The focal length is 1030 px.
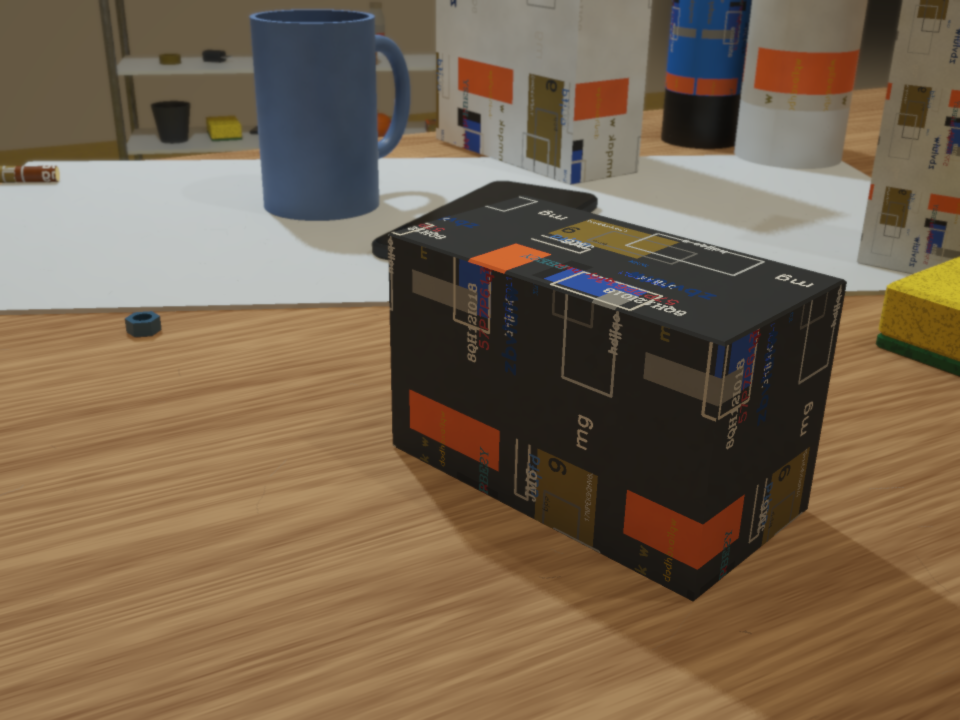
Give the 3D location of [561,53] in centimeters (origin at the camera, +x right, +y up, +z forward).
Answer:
(5.1, 19.3, 65.0)

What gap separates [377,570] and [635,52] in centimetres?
47.1

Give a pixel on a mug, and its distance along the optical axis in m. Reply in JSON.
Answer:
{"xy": [322, 111], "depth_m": 0.568}

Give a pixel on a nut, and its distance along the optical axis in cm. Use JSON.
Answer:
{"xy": [143, 324], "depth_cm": 44.2}

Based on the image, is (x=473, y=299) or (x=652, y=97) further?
(x=652, y=97)

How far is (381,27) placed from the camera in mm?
2509

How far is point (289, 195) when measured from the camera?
589mm

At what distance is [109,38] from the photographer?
7.327 feet

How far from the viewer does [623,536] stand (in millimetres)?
295

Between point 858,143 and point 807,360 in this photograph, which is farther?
point 858,143

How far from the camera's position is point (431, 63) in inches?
96.10

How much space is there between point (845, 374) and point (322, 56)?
0.32m

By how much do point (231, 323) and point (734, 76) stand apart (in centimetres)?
47.1

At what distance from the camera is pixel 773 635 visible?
27.2 cm

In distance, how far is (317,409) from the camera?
15.18 inches

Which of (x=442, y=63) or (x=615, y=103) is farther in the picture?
(x=442, y=63)

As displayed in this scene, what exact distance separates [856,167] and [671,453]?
0.54 metres

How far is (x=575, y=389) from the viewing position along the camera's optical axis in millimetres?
291

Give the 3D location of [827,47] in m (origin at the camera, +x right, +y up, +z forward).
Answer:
(0.232, 0.209, 0.689)
